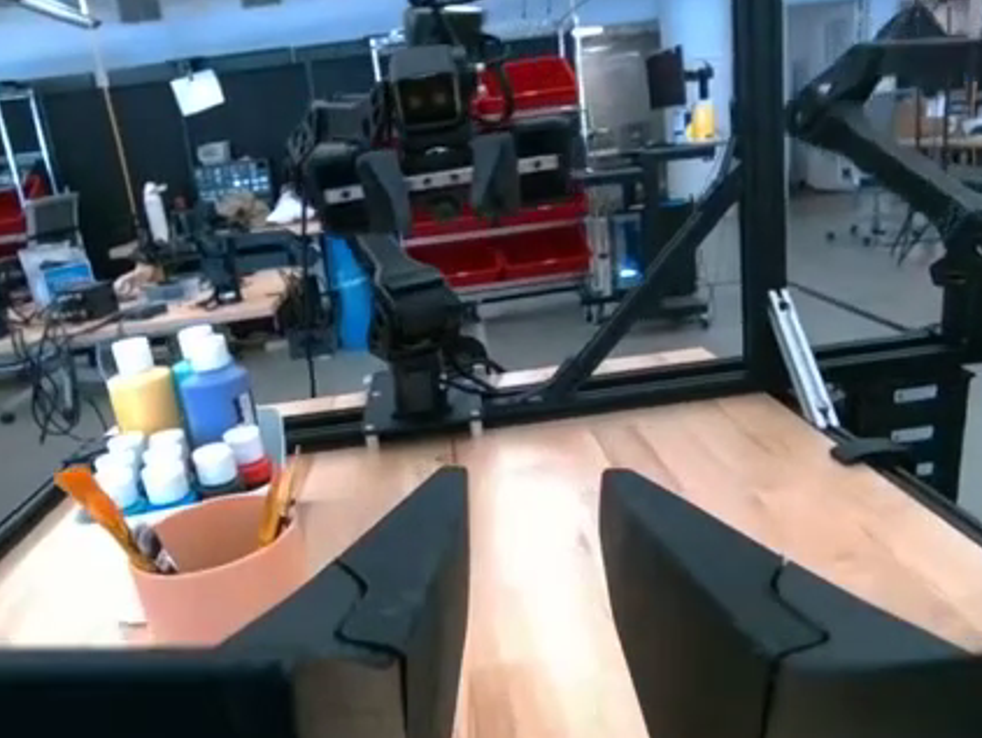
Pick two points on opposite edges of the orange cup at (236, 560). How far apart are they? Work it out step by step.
Actual size ≈ 7.1 cm
Edge pixels: (142, 603), (299, 533)
Size in pixels = √((299 − 142)² + (603 − 533)²) = 172 px
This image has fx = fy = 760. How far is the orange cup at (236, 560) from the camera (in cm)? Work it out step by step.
Distance = focal length × actual size ÷ size in pixels = 760 × 7.1 ÷ 172 = 31.4 cm
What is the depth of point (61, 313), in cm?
209.0
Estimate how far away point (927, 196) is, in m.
0.757
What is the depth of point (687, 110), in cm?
404.3
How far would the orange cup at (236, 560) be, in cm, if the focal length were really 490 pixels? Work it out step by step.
Distance = focal length × actual size ÷ size in pixels = 490 × 7.1 ÷ 172 = 20.2 cm
